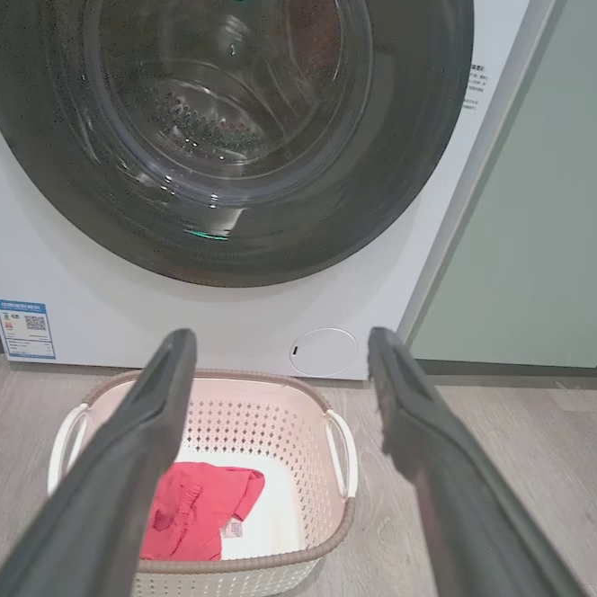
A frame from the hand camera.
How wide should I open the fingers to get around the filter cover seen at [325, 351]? Looks like 10.8 cm.
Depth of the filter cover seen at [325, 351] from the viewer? 72.0 cm, roughly.
